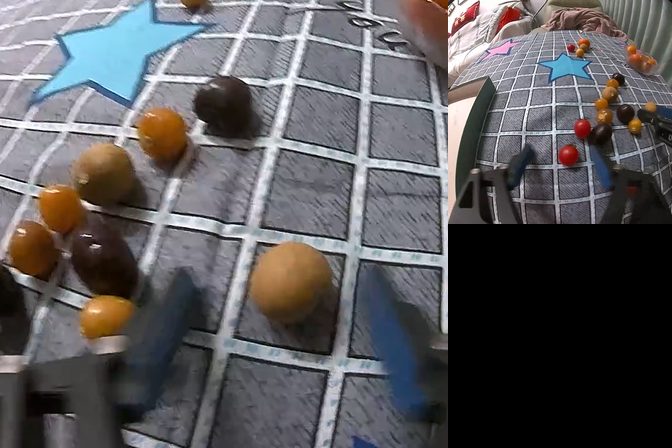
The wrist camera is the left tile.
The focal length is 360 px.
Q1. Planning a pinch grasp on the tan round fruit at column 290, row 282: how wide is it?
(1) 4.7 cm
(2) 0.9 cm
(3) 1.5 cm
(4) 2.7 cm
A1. (4) 2.7 cm

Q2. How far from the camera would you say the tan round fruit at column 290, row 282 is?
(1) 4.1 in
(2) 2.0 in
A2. (1) 4.1 in

